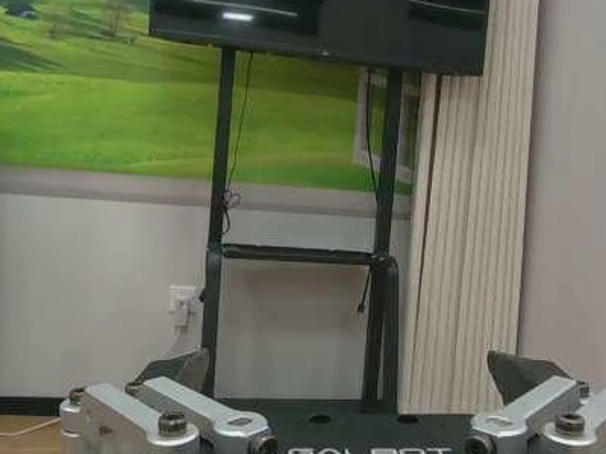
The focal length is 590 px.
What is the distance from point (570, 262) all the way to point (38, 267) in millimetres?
1593

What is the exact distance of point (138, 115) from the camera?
6.052 ft

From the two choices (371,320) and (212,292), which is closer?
(212,292)

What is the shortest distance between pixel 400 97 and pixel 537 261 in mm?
672

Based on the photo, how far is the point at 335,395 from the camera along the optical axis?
198.8 cm

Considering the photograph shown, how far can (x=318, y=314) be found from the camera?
1.96 m

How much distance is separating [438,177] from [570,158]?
386 millimetres

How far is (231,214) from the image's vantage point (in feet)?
6.25

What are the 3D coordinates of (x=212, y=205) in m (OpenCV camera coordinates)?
(-0.266, -0.065, 1.766)

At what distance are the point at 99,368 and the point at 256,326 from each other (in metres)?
0.51

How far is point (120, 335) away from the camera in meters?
1.89

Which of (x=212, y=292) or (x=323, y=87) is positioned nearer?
(x=212, y=292)

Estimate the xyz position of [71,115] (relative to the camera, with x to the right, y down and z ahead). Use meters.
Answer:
(-0.702, -0.339, 1.820)

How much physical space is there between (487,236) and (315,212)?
552 mm

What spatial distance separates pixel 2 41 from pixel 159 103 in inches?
19.21

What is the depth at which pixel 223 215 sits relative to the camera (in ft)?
5.79

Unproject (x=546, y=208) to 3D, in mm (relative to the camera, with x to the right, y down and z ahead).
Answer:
(753, -58, 1810)

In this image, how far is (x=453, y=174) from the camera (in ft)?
6.04

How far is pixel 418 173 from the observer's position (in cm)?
185.1

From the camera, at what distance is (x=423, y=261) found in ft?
6.08
